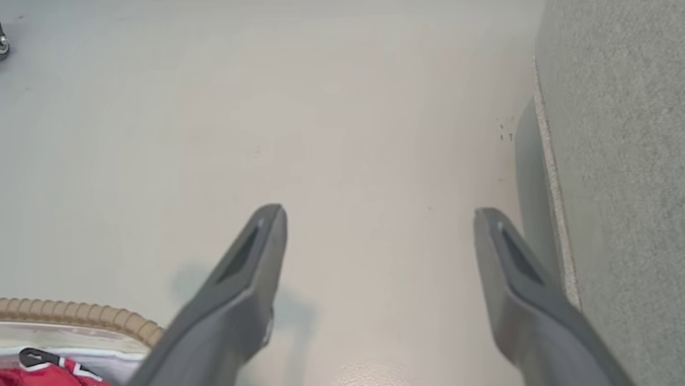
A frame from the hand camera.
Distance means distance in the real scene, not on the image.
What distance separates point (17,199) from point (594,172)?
roughly 0.511m
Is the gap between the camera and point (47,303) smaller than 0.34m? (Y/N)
Y
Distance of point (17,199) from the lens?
roughly 0.477m
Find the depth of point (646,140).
roughly 0.174m
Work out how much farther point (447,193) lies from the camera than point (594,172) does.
roughly 0.201m
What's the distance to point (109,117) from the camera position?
roughly 0.517m
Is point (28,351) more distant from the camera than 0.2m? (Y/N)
Y
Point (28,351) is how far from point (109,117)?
roughly 0.316m
